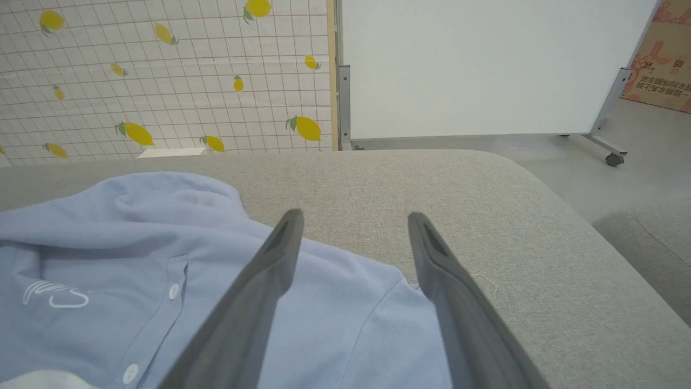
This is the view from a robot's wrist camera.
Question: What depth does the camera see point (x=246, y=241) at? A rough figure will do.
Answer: around 24cm

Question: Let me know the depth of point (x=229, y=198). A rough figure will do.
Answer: around 31cm

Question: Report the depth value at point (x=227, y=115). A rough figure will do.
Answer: around 89cm

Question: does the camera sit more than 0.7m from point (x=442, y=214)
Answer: no

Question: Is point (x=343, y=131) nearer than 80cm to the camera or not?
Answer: no

